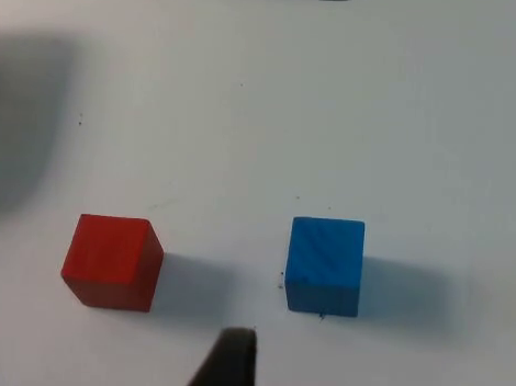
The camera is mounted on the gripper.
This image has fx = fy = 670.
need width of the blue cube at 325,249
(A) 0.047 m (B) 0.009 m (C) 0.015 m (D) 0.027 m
A
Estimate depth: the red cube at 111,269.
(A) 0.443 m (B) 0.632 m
A
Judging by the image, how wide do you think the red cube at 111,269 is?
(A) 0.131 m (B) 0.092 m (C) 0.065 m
C
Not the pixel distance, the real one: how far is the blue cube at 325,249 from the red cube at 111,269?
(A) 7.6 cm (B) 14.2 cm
B
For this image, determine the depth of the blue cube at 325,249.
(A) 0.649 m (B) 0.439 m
B
